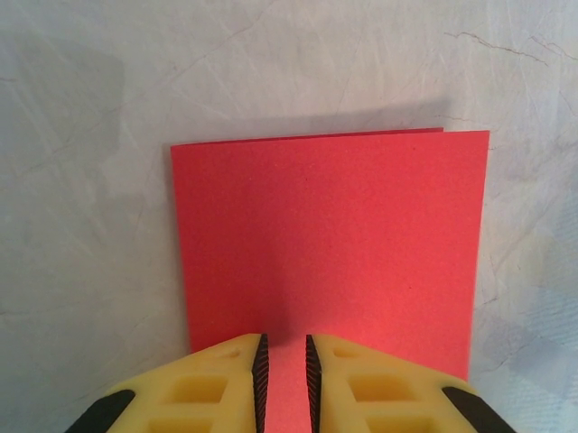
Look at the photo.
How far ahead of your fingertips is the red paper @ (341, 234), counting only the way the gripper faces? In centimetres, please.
around 1.8cm

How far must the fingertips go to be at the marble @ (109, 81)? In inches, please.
around 2.9in

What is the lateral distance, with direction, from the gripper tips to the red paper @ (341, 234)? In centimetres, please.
right: 1.5cm

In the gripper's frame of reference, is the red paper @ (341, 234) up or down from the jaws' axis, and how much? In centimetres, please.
up: 2.5cm

